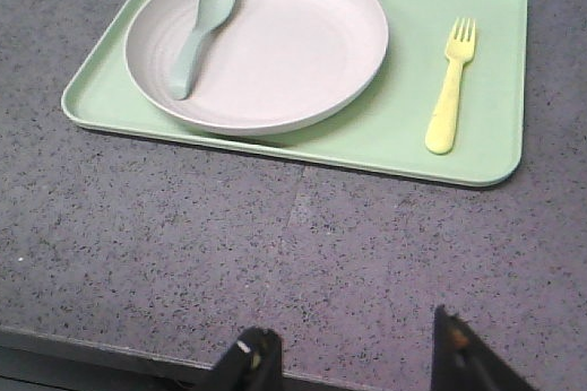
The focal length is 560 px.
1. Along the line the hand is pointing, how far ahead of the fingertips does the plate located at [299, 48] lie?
Estimated 17.1 inches.
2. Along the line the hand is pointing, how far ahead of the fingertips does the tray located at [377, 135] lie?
Estimated 13.7 inches.
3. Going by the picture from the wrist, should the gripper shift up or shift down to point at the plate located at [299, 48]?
Up, in the image.
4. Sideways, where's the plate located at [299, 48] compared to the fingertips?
1.8 inches left or so.
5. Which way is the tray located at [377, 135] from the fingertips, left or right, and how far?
Should be 0.9 inches right.
